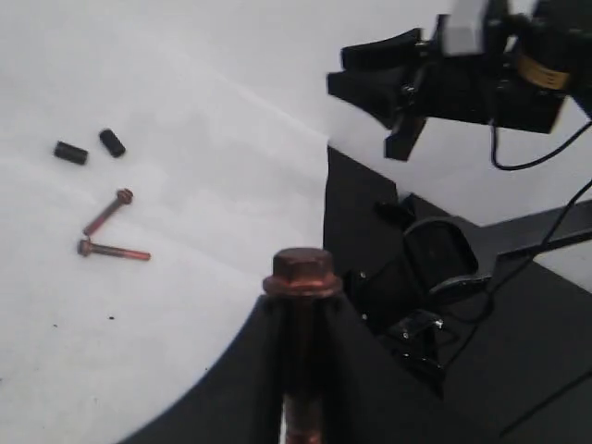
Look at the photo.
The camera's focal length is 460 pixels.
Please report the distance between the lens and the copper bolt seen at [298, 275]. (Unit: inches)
approx. 4in
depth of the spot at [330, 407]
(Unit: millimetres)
approx. 95mm
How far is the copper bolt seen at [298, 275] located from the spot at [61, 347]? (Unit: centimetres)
approx. 40cm
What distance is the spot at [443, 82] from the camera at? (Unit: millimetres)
approx. 371mm
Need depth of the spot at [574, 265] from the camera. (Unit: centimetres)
approx. 103cm
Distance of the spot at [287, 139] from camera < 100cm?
yes
